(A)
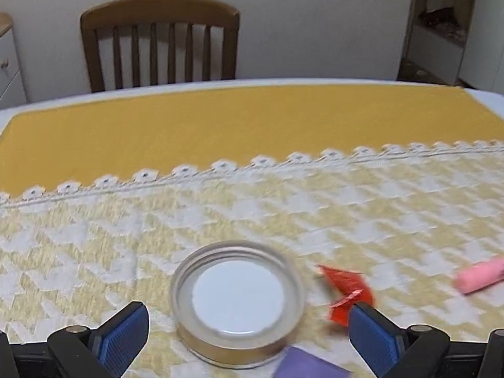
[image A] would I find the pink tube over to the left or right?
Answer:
right
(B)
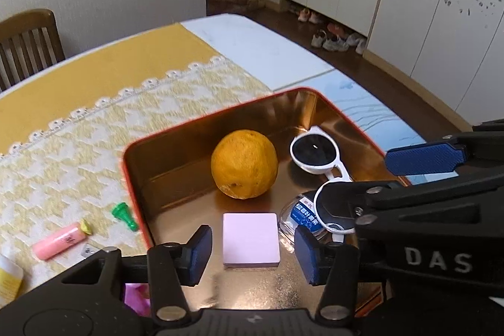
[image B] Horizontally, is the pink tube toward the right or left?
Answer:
left
